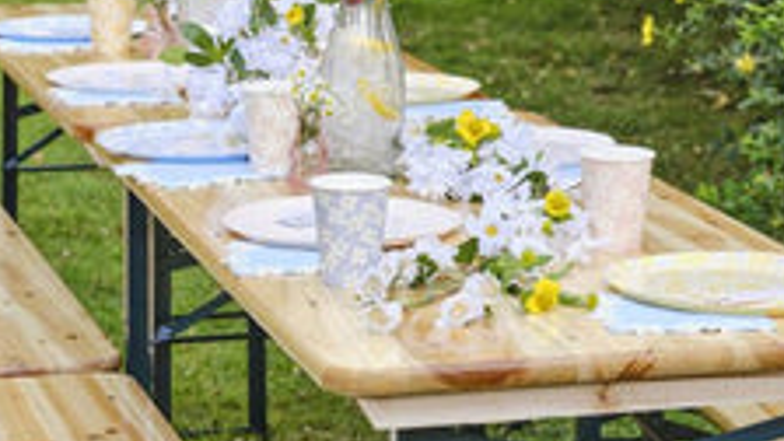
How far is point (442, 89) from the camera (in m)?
3.147
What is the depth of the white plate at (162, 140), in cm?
274.8
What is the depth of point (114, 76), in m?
3.228
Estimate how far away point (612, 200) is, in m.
2.303
